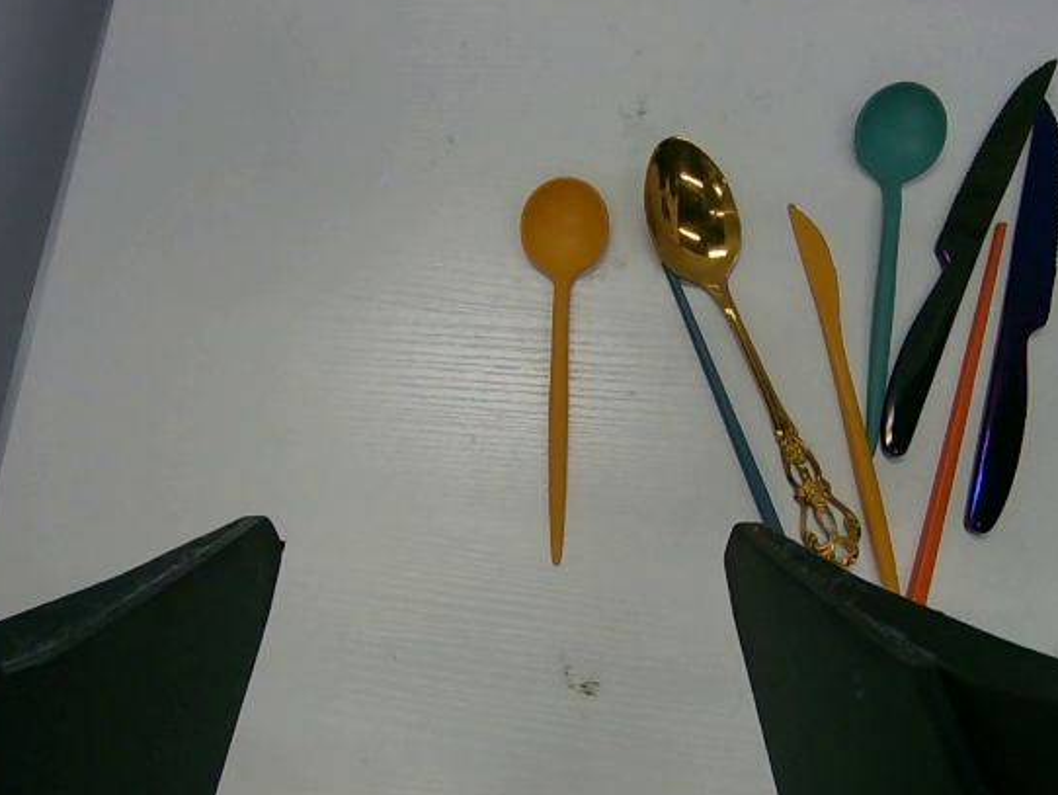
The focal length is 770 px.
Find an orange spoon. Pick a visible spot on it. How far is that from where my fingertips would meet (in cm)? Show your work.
Where the fingertips would meet: at (501, 537), depth: about 14.9 cm
Orange spoon: at (561, 340), depth: about 35.2 cm
Ahead = object depth - fingertip depth = 35.2 - 14.9 = 20.3 cm
Right of the fingertips: about 2.0 cm
Down from the fingertips: about -6.7 cm
Total distance = sqrt(ahead^2 + right^2 + down^2) = sqrt(20.3^2 + 2.0^2 + (-6.7)^2) = 21.5 cm
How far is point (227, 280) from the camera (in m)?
0.372
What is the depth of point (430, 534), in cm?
34.1
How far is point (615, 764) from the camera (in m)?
0.318
